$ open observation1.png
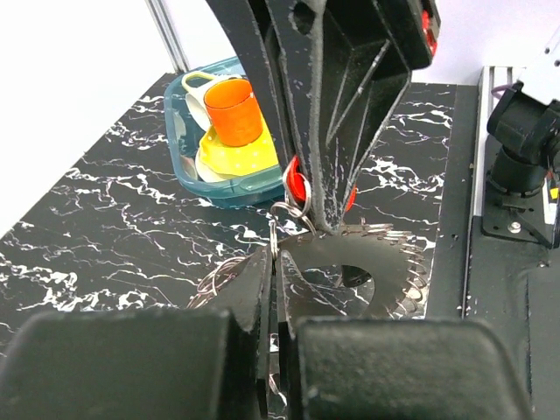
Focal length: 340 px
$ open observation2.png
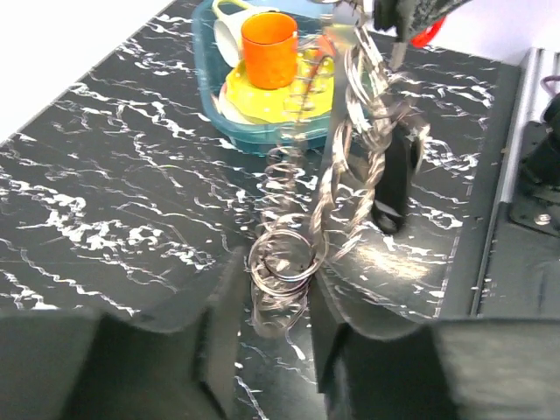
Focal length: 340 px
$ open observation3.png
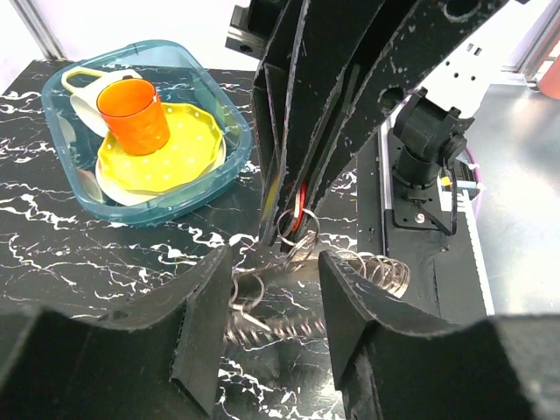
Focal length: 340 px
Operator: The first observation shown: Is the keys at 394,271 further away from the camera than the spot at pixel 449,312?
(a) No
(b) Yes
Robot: (a)
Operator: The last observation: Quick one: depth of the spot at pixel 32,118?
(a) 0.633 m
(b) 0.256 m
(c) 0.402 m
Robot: (a)
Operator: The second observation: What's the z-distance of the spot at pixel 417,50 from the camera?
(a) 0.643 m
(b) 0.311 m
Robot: (a)
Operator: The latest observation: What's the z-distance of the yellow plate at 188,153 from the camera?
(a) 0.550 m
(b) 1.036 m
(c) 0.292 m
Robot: (a)
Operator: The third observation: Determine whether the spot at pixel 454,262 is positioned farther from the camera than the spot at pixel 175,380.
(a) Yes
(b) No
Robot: (a)
